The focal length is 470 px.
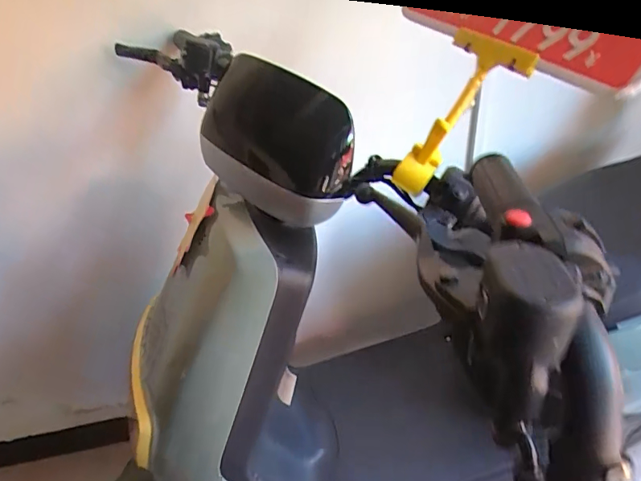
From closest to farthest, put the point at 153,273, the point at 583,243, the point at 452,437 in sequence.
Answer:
the point at 583,243 < the point at 452,437 < the point at 153,273

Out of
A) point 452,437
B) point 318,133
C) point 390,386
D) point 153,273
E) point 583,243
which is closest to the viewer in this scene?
point 583,243

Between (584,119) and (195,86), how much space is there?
2.914 ft

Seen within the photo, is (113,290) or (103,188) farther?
(113,290)

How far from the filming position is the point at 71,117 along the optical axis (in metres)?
0.972

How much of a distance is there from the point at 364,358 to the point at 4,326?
0.964 meters

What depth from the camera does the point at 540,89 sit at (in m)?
0.553

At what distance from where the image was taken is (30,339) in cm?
127.3

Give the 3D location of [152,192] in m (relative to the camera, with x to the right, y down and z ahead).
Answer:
(-0.373, -0.106, 1.039)

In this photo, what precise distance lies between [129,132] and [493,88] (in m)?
0.738

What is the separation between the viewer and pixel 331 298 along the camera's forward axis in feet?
4.077

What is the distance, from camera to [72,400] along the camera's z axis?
1295 millimetres

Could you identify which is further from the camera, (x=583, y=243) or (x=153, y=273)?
(x=153, y=273)

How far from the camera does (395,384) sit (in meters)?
1.032

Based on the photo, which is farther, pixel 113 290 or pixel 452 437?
pixel 113 290

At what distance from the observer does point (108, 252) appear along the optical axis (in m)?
1.180

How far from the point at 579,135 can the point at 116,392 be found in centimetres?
137.9

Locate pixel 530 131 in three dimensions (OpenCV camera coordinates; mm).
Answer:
(317, -164, 706)

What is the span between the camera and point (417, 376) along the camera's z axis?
1037 mm

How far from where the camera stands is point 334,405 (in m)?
1.008

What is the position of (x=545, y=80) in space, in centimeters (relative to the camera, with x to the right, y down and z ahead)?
(25.4, -18.1, 52.7)

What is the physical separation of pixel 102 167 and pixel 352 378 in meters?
0.733

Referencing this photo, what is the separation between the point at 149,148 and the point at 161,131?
0.070m
